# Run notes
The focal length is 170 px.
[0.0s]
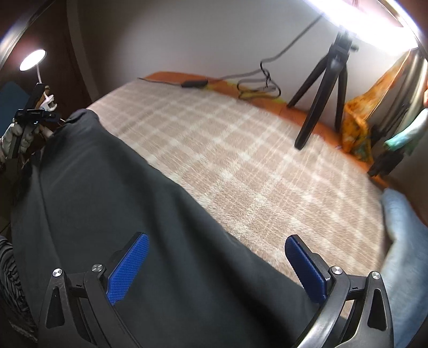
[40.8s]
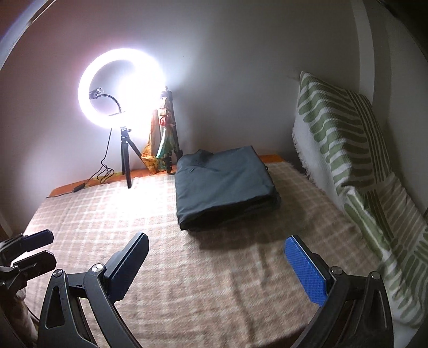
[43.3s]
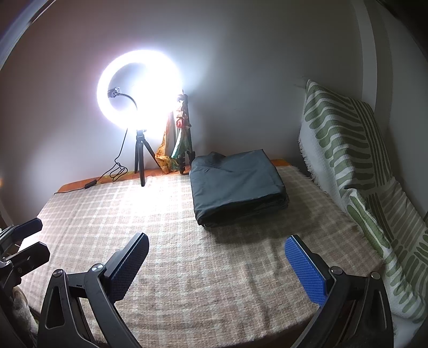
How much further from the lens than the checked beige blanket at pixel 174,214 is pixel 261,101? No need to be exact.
23 cm
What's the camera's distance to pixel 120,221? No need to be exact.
39 cm
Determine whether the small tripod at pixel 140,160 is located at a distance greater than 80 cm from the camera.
no
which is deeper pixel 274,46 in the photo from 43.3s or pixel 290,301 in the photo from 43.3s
pixel 274,46 in the photo from 43.3s
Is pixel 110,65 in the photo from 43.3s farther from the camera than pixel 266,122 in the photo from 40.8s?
no
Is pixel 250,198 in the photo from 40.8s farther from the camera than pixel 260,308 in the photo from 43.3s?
yes
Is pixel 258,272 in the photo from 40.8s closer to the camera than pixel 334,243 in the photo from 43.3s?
yes
